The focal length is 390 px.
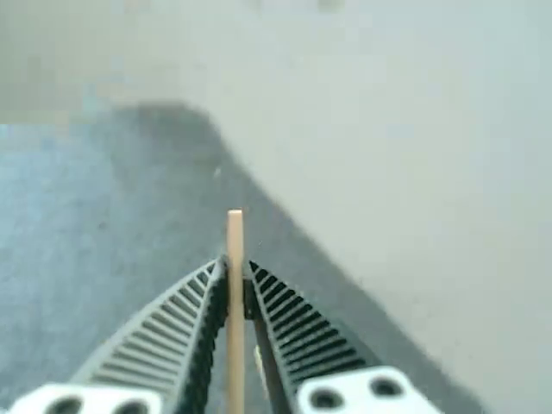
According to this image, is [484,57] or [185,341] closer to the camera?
[185,341]

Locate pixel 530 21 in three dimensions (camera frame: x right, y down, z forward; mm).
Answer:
(238, -175, 361)

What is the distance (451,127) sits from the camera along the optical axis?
432mm

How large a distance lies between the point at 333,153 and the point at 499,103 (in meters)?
0.206

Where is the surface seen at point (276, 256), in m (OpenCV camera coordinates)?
(0.002, 0.054, 0.450)

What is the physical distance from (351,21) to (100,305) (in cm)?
41.8

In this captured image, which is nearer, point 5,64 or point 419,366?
point 419,366

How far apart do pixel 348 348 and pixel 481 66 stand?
0.407 metres

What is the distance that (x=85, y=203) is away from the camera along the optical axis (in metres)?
0.368

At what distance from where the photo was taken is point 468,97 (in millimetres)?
413

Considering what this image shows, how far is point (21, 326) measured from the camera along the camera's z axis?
0.895 ft

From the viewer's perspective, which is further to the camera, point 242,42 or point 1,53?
point 1,53

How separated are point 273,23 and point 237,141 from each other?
0.169 meters

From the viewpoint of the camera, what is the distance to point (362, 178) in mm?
517

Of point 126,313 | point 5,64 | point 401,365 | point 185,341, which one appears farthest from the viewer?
point 5,64

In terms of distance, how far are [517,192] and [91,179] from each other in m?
0.436

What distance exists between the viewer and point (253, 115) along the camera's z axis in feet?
1.993

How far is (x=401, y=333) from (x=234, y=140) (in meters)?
0.334

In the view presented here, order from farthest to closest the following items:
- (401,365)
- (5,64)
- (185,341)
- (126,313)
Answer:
(5,64)
(401,365)
(126,313)
(185,341)

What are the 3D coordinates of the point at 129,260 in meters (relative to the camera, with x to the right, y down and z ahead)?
(-0.131, 0.046, 0.353)

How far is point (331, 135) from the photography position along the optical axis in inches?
20.95

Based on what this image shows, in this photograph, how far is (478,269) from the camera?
1.476ft

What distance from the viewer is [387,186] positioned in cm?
49.8
